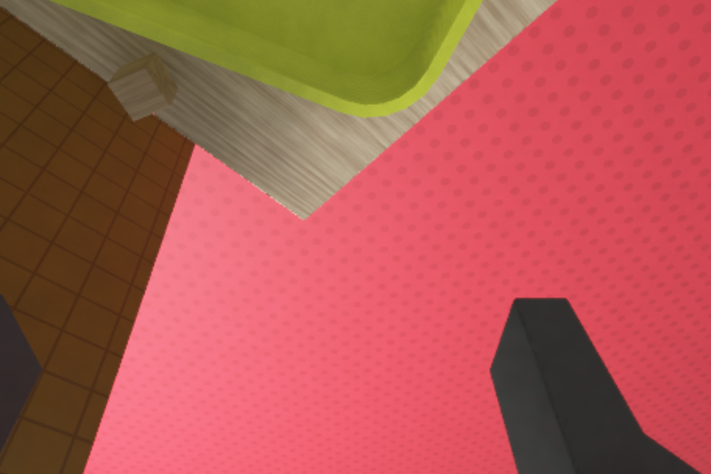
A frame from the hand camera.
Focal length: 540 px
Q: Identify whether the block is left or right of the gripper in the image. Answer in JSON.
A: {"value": "left"}
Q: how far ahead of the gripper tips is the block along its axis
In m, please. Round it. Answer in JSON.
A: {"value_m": 0.24}
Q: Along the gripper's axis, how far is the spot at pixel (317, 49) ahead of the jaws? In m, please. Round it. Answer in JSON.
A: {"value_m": 0.26}
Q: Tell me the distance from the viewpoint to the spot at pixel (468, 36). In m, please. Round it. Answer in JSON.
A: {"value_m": 0.33}
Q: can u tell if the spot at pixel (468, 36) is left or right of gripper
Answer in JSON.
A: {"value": "right"}
